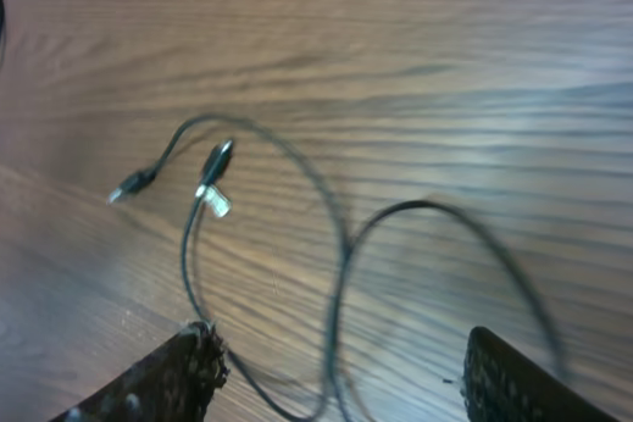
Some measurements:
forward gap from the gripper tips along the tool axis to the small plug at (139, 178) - 19.0 centimeters
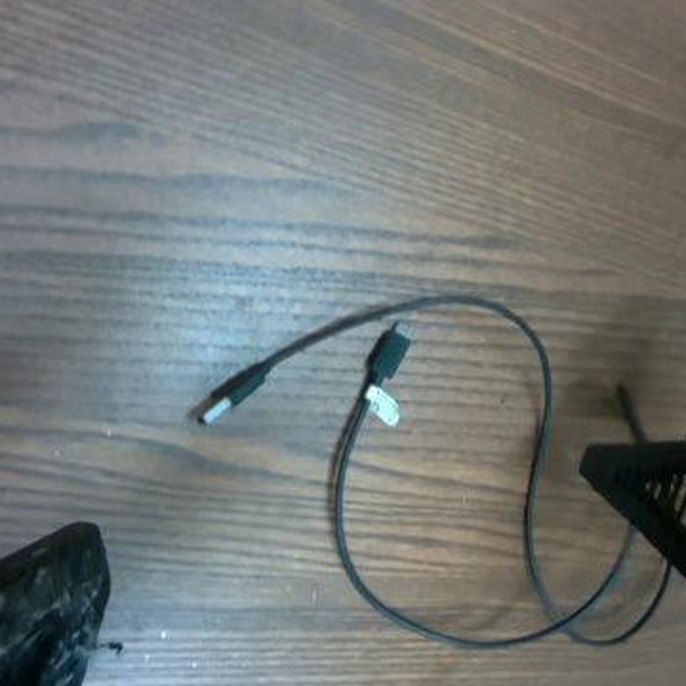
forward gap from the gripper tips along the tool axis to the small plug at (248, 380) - 16.3 centimeters
